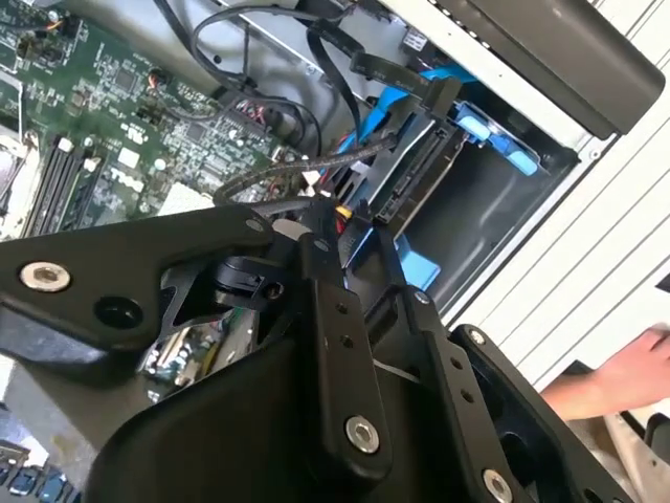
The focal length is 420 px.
> The ribbed worktop near (586, 267) is how far from the camera? Give it in mm. Digits only.
406
> The disk near (419, 179) is how far from the camera? Give it in mm. Digits only.
212
> The spot at (253, 249) is how far from the camera? Give it in mm. Digits only.
108
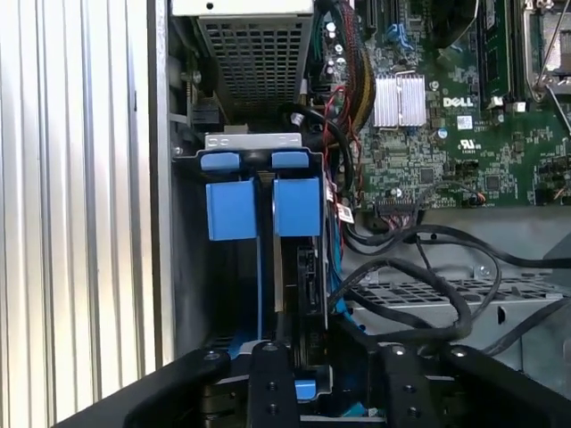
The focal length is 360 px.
> The spot at (504, 201) is how far from the camera? Give it in mm. Digits only.
305
> The spot at (109, 172) is how far from the camera? Give it in mm. Digits only.
306
> The spot at (489, 165) is how far from the camera? Give it in mm. Digits only.
304
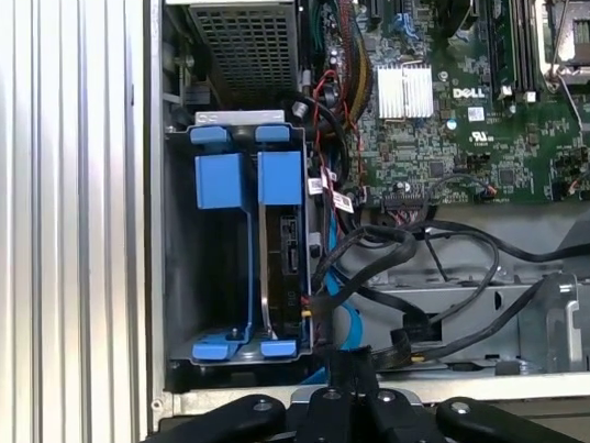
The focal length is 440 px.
> The disk near (288, 261) is how far from the camera? Give it in mm. Digits only.
216
> The spot at (125, 376) is how far from the camera? Give it in mm. Digits only.
350
> The spot at (550, 31) is how far from the camera? Give it in mm. Digits only.
358
